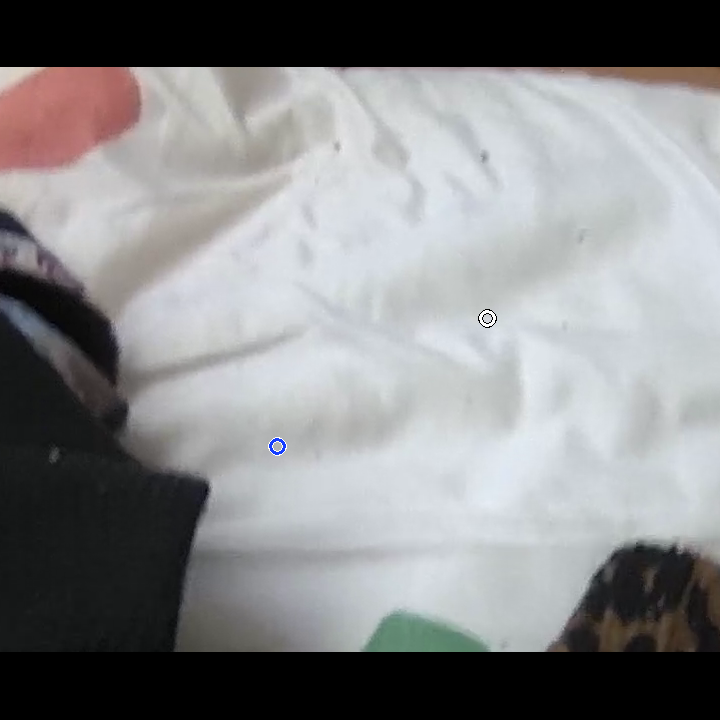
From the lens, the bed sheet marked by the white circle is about 21.6 cm away.
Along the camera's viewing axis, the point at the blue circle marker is 18.8 cm out.
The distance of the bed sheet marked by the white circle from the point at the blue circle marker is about 7.2 cm.
